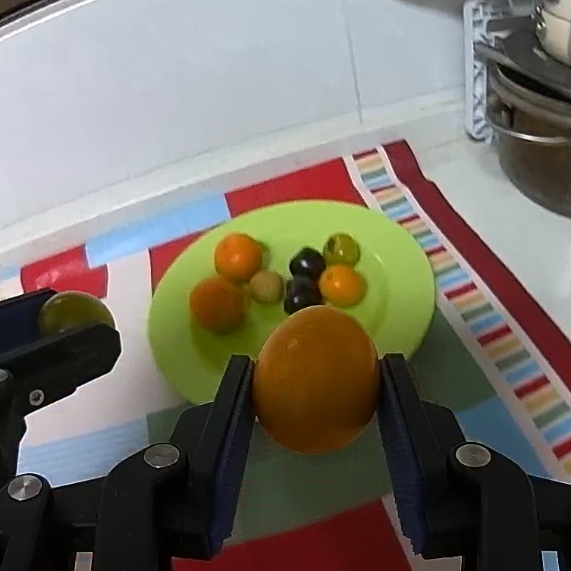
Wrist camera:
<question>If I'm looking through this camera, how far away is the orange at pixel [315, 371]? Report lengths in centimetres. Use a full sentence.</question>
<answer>From the viewpoint of this photo, the orange at pixel [315, 371] is 11 cm away.</answer>
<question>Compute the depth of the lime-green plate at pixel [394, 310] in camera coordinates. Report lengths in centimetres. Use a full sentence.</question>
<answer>The distance between the lens and the lime-green plate at pixel [394, 310] is 33 cm.</answer>
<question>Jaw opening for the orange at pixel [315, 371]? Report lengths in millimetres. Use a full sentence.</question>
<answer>A gripper closing on the orange at pixel [315, 371] needs an opening of about 30 mm.</answer>
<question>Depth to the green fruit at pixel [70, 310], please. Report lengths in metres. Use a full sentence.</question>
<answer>The green fruit at pixel [70, 310] has a depth from the camera of 0.14 m.</answer>
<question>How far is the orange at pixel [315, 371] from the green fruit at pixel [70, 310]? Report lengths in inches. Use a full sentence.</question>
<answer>The segment joining the orange at pixel [315, 371] and the green fruit at pixel [70, 310] has a length of 4 in.</answer>
